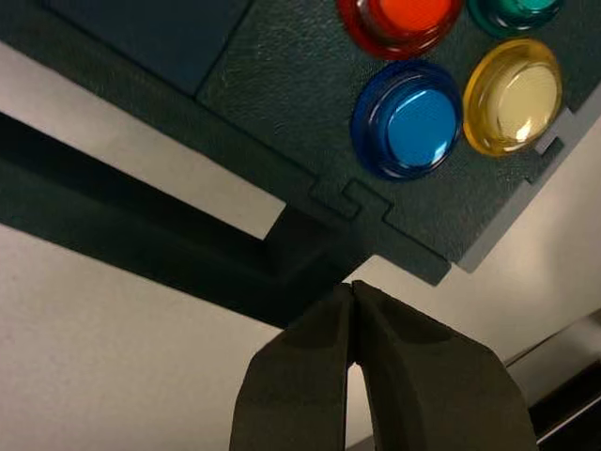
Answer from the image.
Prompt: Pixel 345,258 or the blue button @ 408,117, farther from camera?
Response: Pixel 345,258 is farther.

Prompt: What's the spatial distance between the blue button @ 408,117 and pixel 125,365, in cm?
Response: The distance is about 20.2 centimeters.

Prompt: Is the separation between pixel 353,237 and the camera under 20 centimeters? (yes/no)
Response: yes

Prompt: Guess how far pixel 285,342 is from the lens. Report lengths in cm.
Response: 9.0 centimeters from the camera.

